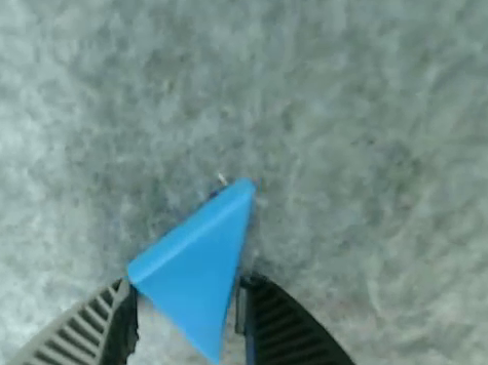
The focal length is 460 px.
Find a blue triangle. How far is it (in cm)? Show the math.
Location: (184, 273)
Edges: (144, 252), (236, 271)
Apparent size = √((236 - 144)² + (271 - 252)²) = 94 px
Real size ≈ 2.2 cm
Depth = focal length × real size / apparent size = 460 × 2.2 / 94 = 10.8 cm
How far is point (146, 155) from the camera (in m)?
0.104
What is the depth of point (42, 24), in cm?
9.1
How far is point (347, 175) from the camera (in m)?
0.108
